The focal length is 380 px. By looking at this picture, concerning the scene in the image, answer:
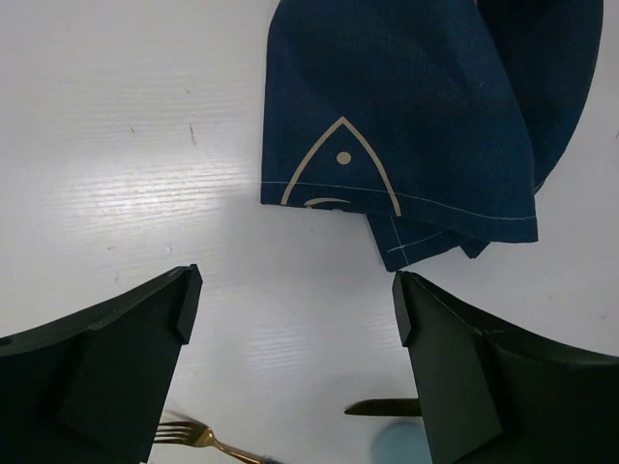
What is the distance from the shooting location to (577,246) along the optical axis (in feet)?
1.16

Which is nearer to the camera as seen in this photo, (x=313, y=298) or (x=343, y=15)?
(x=343, y=15)

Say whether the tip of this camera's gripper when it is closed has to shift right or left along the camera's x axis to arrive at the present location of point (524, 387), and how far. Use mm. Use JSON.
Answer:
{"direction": "right", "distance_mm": 42}

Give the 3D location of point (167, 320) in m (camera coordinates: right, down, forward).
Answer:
(-0.047, 0.028, 0.127)

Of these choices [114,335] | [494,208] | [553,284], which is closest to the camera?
[114,335]

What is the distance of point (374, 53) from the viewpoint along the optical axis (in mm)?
263

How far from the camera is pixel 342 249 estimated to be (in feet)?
1.08

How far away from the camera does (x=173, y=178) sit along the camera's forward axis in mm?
303

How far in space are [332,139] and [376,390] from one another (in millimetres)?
231

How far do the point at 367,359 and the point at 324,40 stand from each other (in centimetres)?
26.9

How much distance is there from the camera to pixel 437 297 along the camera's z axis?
11.2cm

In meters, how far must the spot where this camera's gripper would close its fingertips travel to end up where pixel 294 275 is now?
0.18

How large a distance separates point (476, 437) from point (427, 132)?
223 mm

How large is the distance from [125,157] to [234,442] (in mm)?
267

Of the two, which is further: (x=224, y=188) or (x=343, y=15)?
(x=224, y=188)

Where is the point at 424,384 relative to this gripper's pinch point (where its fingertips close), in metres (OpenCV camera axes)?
(0.042, 0.030, -0.031)

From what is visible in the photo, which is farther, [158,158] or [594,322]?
[594,322]

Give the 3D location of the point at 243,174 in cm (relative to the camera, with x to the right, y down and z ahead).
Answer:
(-5.4, -5.0, 30.9)

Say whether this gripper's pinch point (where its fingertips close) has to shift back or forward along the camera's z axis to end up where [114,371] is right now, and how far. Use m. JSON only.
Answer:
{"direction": "back", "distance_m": 0.056}

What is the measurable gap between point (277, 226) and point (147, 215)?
10.5 cm

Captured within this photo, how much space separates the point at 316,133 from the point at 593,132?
25.2cm

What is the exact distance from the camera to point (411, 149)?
280 millimetres

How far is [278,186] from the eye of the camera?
311 mm

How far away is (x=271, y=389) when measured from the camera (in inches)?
13.43

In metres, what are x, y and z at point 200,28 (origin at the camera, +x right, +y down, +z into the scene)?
(-0.083, -0.159, 0.288)

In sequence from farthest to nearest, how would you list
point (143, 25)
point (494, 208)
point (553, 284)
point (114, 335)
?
point (553, 284), point (143, 25), point (494, 208), point (114, 335)

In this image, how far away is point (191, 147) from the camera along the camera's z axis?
0.30 m
